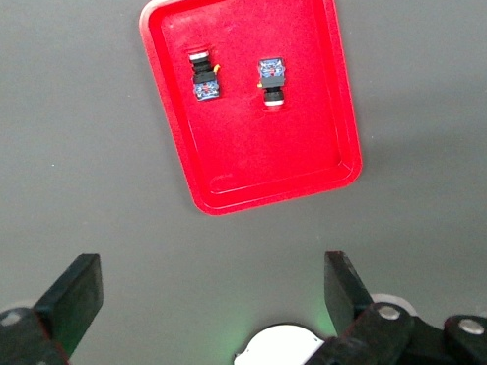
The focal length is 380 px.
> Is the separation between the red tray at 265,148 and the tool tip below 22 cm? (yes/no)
No
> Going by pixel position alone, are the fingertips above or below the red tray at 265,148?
Below
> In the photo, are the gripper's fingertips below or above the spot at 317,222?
Below
